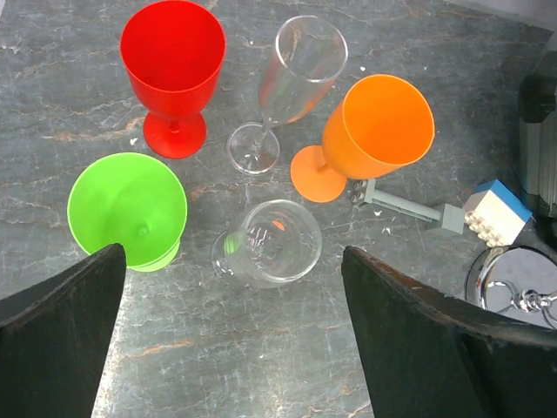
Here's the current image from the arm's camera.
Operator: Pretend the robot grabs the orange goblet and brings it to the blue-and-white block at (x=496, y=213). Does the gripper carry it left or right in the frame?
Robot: Right
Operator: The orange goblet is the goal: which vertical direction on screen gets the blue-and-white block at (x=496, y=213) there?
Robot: Up
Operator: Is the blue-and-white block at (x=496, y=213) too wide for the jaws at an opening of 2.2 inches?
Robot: Yes
